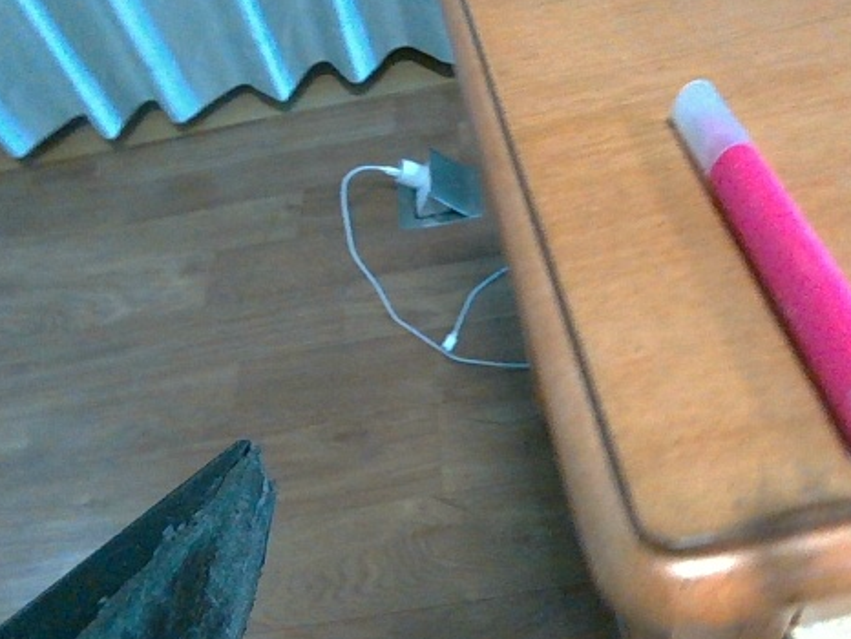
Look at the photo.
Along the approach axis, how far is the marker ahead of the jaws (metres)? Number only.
0.071

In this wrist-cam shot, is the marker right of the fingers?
Yes.

